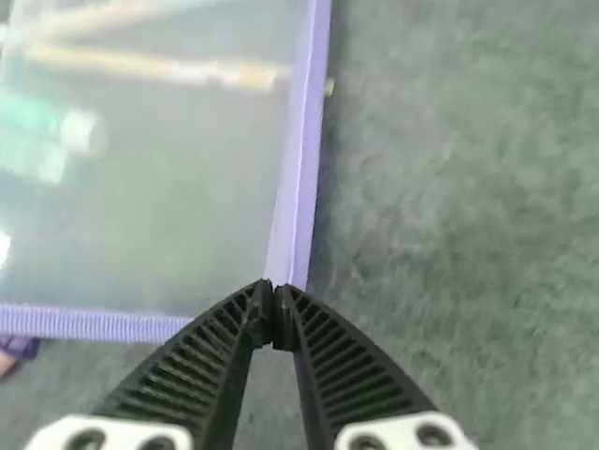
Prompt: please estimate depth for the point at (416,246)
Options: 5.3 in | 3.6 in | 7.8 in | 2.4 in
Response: 7.8 in

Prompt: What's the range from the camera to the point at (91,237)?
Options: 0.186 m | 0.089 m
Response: 0.186 m

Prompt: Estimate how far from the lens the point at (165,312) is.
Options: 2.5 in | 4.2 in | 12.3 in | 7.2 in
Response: 7.2 in

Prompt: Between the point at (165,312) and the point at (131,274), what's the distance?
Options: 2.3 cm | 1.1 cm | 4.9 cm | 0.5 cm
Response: 2.3 cm

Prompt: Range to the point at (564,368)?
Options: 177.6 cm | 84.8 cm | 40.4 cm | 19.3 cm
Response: 19.3 cm

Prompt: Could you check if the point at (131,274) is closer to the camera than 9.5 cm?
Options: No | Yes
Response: No

